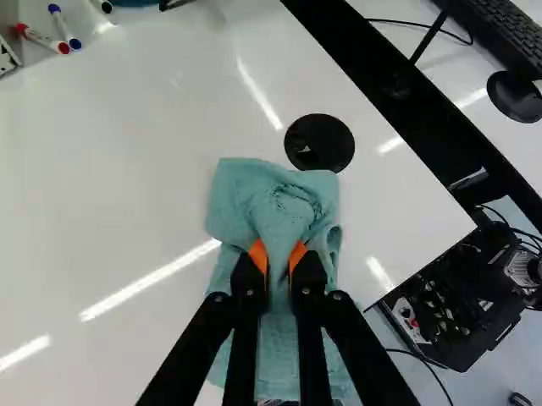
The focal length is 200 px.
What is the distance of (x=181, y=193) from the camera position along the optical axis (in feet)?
0.788

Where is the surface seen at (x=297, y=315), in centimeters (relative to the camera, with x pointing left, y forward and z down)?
(-1.0, 11.3, 5.9)

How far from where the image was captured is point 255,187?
194 mm

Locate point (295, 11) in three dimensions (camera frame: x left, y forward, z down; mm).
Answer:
(-28, 333, -337)

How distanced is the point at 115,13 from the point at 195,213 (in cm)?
38.0

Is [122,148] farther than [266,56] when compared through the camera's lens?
No

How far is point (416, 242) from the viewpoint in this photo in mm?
229

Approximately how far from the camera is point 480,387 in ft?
2.776

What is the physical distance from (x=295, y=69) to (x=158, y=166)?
0.758 ft

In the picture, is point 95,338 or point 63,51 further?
point 63,51

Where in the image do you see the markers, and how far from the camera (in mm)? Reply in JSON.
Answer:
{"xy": [63, 29], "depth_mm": 293}

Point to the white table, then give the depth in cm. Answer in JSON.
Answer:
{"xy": [118, 194], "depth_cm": 23.8}

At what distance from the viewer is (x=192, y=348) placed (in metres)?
0.095

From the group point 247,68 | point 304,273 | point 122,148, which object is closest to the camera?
point 304,273

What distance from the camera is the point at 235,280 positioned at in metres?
0.118

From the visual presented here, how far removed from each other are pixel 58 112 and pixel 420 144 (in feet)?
1.709

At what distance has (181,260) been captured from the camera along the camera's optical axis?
0.221 meters

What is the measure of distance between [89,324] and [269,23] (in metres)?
0.462

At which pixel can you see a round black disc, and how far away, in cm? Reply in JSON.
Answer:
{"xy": [319, 142], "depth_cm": 25.8}

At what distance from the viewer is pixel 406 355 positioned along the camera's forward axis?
876mm
